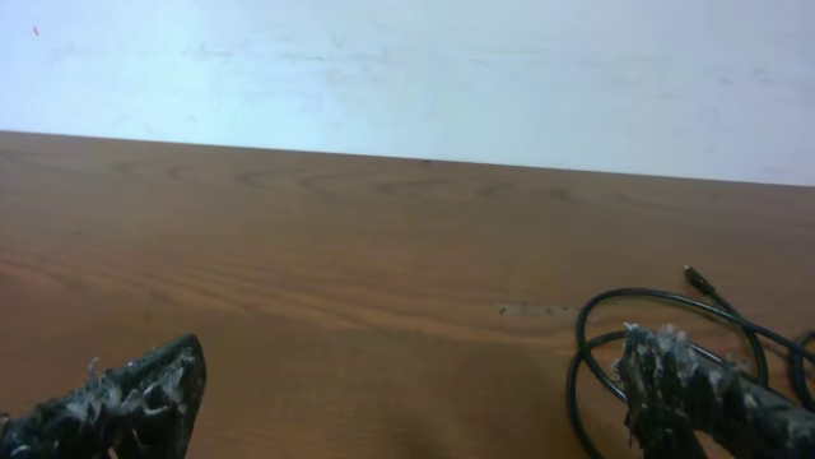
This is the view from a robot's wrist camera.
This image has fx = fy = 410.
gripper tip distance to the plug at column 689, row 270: 38.7 centimetres
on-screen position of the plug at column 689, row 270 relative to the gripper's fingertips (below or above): above
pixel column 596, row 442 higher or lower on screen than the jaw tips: lower
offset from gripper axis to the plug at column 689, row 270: right 26.2 centimetres, then down 12.2 centimetres
